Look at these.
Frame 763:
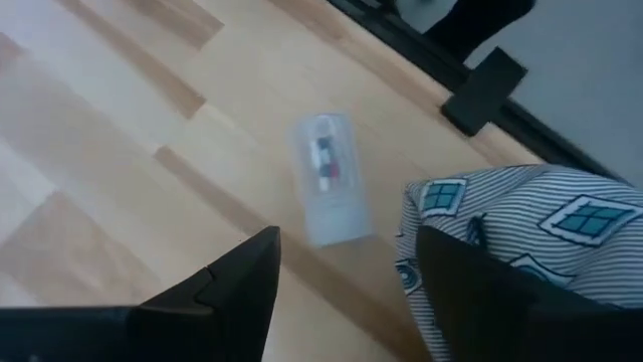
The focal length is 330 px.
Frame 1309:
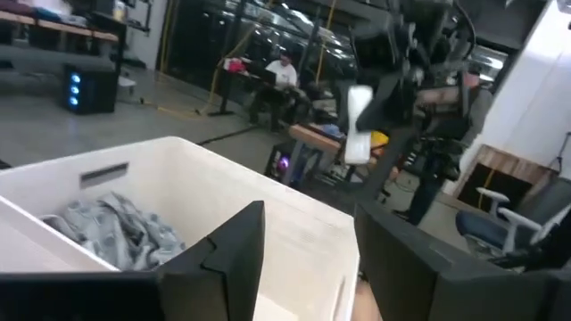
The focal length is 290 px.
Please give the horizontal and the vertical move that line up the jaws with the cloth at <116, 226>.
To point right at the cloth at <116, 226>, I need to shift 21.8 cm to the left and 13.6 cm down.

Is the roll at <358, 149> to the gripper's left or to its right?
To bring the tool in line with the roll at <358, 149>, nudge it right.

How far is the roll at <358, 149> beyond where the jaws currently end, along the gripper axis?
To be level with the roll at <358, 149>, the gripper must still advance 19.3 cm.

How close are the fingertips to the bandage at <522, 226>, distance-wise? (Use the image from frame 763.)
The distance separating the bandage at <522, 226> from the fingertips is 5.4 cm.

